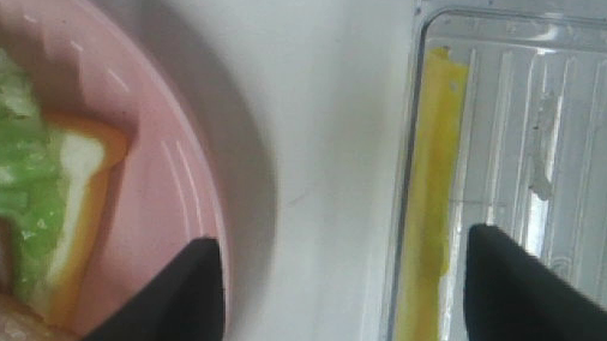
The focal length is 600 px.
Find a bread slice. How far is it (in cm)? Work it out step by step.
Location: (95, 147)
Endpoints: (70, 320), (87, 118)
Size in pixels = sqrt((87 - 70)^2 + (320 - 118)^2) = 203 px
Real size ≈ 7.1 cm
Depth = focal length * real size / size in pixels = 600 * 7.1 / 203 = 21.0 cm
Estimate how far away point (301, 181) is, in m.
0.216
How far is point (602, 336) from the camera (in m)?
0.078
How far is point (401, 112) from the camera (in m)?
0.213
